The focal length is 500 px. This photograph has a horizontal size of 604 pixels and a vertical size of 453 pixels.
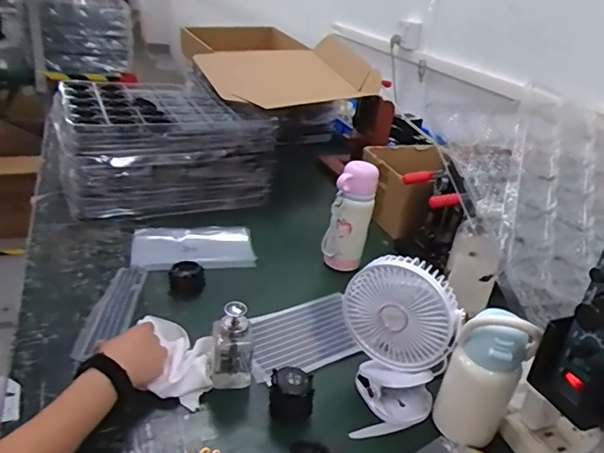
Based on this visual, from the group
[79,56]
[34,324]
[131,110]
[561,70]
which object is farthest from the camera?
[79,56]

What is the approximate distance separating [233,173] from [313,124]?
22.46 inches

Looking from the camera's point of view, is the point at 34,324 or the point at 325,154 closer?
the point at 34,324

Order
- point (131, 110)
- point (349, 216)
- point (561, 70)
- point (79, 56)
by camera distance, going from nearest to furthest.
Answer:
point (349, 216) < point (131, 110) < point (561, 70) < point (79, 56)

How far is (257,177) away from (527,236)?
619 millimetres

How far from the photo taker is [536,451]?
2.113 ft

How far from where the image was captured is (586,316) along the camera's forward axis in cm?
47.0

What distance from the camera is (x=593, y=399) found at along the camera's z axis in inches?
19.27

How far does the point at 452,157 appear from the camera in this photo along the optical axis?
763 mm

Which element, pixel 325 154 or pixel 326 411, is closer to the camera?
pixel 326 411

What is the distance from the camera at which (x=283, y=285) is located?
3.314 ft

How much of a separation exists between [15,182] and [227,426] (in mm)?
1854

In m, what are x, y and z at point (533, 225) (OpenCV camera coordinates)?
(0.340, -0.002, 0.736)

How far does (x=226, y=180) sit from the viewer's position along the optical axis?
113.8 centimetres

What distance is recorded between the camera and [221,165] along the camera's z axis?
1.122 m

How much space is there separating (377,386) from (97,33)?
2.308 metres

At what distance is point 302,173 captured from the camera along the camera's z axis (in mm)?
1446

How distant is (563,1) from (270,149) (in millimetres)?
804

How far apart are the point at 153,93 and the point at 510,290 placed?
976 millimetres

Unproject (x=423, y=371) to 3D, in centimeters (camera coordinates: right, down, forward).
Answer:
(16.0, 19.0, 65.9)

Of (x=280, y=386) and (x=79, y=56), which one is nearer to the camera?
(x=280, y=386)

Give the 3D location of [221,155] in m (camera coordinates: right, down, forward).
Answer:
(-0.179, -0.157, 1.114)

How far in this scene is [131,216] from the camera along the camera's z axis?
3.500 ft
